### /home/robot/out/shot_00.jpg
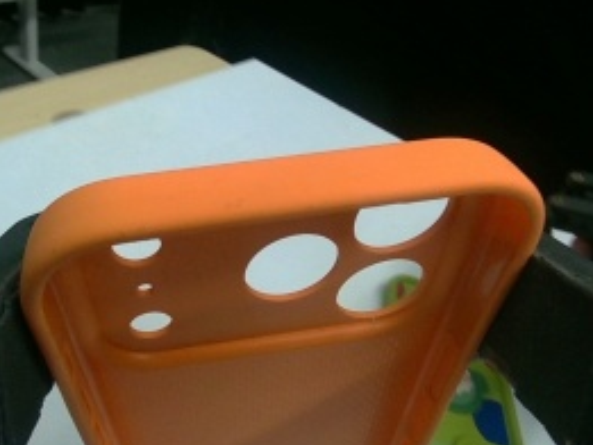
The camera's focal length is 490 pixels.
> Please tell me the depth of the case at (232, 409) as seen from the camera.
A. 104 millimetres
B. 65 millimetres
A.
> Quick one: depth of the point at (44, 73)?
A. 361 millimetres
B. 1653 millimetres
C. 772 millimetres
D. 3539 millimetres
B.
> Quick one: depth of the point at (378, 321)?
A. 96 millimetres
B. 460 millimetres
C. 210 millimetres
A.
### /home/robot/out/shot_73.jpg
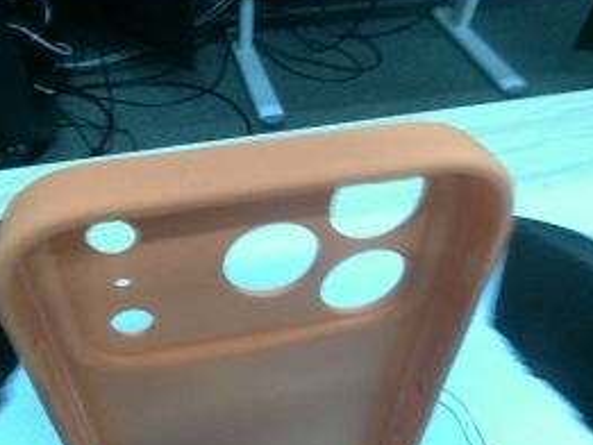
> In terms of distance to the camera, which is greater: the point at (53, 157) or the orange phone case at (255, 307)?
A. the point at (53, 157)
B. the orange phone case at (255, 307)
A.
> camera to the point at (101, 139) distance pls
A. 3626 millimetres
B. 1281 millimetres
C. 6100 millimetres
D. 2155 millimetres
B.
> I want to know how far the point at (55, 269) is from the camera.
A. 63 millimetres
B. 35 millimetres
A.
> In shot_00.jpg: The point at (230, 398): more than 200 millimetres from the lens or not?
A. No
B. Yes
A.
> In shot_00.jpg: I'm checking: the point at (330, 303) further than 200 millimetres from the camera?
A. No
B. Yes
A.
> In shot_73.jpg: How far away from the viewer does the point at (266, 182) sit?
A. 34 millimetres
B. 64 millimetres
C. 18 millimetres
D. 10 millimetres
B.
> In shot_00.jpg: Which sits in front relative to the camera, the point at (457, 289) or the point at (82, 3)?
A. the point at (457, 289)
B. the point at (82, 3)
A.
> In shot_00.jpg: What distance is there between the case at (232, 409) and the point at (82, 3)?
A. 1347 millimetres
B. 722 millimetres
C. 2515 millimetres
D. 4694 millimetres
C.
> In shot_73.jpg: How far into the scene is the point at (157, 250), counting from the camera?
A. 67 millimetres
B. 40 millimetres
A.
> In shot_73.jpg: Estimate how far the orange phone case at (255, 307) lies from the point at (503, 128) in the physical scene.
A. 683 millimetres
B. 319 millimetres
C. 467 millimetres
B.
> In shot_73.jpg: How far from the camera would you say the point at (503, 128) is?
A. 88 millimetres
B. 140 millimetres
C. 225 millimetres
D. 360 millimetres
D.
